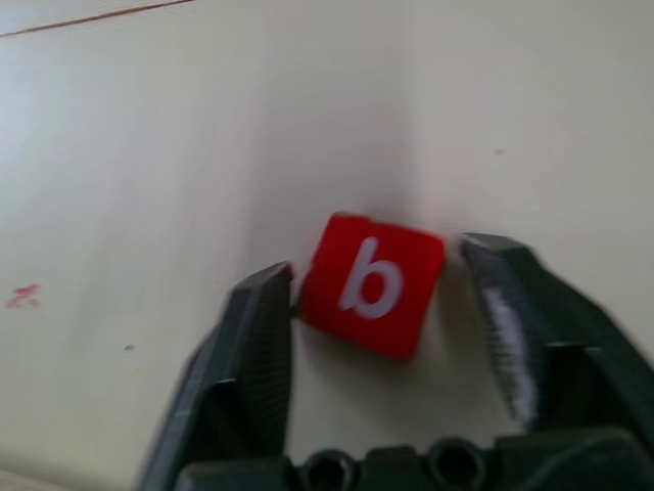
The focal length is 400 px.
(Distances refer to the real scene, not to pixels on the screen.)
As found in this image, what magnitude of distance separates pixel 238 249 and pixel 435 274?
6.1cm

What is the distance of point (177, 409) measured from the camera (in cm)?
6.2

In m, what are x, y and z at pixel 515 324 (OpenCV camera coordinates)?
(0.034, 0.014, 0.070)

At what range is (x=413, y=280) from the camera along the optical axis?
9.8 cm

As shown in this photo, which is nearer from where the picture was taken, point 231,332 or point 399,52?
point 231,332

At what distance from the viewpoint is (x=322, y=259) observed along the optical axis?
103mm

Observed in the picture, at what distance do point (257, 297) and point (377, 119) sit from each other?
0.08 meters

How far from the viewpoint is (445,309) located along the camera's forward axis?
10.5 cm

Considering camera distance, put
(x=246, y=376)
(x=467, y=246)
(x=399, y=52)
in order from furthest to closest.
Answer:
(x=399, y=52)
(x=467, y=246)
(x=246, y=376)

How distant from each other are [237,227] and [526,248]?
0.275ft

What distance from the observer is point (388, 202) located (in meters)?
0.12

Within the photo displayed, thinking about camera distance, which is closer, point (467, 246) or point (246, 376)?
point (246, 376)

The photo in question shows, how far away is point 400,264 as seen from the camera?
0.10 metres

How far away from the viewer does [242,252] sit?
12.5cm

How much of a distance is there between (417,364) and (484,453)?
0.04 m

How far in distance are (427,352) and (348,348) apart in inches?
0.78

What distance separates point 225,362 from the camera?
0.07 m

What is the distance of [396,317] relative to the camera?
9.8 centimetres

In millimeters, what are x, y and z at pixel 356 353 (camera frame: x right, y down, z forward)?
(9, 28, 104)

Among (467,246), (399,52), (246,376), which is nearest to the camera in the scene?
(246,376)

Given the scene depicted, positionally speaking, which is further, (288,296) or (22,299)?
(22,299)

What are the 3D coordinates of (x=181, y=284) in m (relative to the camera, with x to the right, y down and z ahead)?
(-0.044, 0.013, 0.127)

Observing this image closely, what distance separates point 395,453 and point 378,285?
0.04 m
